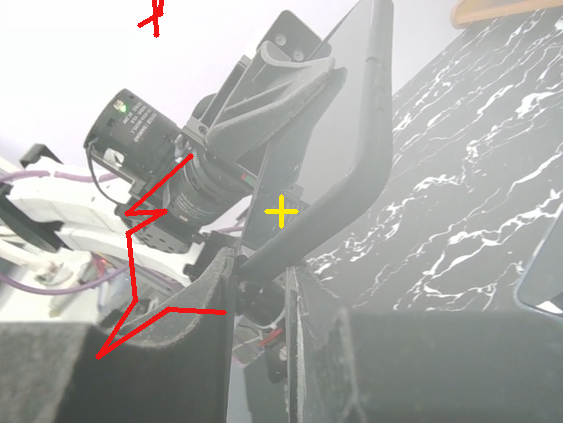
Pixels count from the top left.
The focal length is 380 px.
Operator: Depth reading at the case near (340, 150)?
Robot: around 11.8 cm
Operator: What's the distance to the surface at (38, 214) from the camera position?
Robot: around 45.2 cm
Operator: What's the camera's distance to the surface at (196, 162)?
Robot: around 26.8 cm
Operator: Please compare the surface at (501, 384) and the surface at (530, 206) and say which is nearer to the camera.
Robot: the surface at (501, 384)
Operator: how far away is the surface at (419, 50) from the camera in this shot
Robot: around 69.4 cm
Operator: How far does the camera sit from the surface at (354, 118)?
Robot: around 11.9 cm
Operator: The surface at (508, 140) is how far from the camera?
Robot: around 43.2 cm
